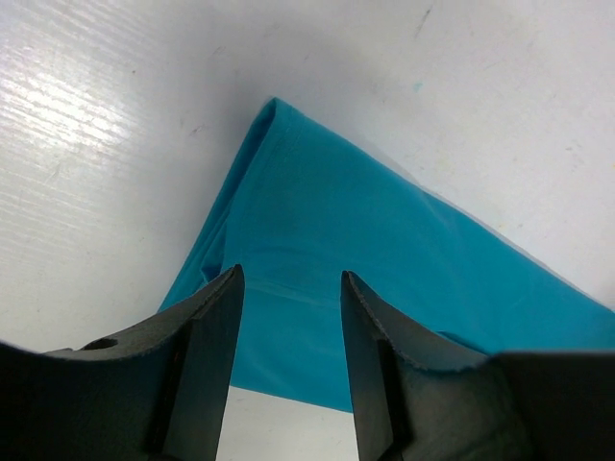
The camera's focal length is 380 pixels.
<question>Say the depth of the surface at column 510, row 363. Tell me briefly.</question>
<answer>Its depth is about 0.032 m.</answer>
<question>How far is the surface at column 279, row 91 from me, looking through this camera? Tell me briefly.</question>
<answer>I'd estimate 0.195 m.</answer>
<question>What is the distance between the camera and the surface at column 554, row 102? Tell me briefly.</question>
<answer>Maybe 0.252 m.</answer>
